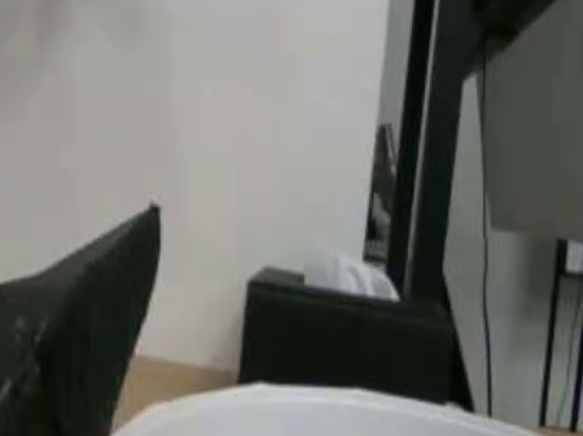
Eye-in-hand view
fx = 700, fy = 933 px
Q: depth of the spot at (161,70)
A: 794mm
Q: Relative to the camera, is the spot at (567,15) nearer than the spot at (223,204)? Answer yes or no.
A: no
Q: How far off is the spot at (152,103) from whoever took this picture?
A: 795mm
